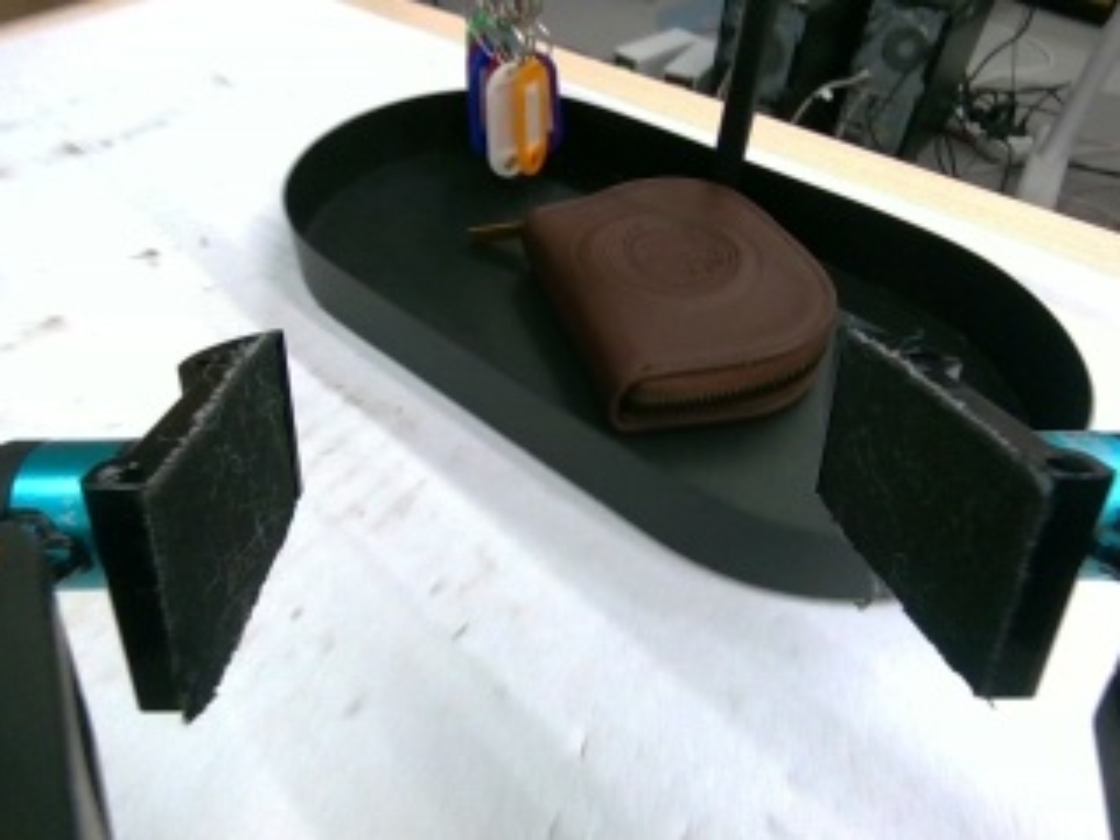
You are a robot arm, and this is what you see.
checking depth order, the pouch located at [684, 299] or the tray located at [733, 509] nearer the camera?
The tray
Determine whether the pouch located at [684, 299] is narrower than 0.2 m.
Yes
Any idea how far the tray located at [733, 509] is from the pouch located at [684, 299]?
0.084 m
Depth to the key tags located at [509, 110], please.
0.315 m
